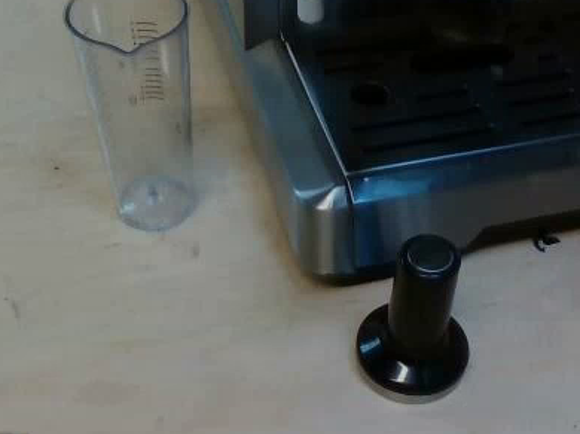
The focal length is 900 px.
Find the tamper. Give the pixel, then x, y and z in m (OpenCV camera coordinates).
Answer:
[414,324], at (0.050, 0.044, 0.364)

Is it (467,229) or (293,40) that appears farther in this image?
(293,40)

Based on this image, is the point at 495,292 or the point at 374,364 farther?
the point at 495,292

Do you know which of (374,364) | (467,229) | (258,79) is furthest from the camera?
(258,79)

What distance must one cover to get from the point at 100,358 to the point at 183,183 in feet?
0.327

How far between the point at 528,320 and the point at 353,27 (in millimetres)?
174

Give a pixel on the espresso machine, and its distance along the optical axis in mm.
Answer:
[314,205], 398 mm

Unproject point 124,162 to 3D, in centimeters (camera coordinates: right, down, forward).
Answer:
(-7.8, -2.5, 42.6)

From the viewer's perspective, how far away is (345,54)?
0.468 meters

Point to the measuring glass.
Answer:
(140, 109)

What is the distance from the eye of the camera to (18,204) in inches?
18.38

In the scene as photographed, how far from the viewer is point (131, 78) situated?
15.17 inches

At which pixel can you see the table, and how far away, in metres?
(98,399), 0.383 metres

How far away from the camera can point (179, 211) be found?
456 mm

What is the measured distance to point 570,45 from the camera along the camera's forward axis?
47.6 cm

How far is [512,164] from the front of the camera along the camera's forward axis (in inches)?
16.29

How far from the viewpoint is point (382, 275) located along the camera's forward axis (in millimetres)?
433

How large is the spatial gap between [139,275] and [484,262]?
16.8 cm

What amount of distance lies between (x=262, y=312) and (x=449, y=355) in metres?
0.089

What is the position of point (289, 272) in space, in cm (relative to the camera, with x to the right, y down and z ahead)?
(0.0, 2.7, 43.6)

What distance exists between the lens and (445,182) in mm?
404
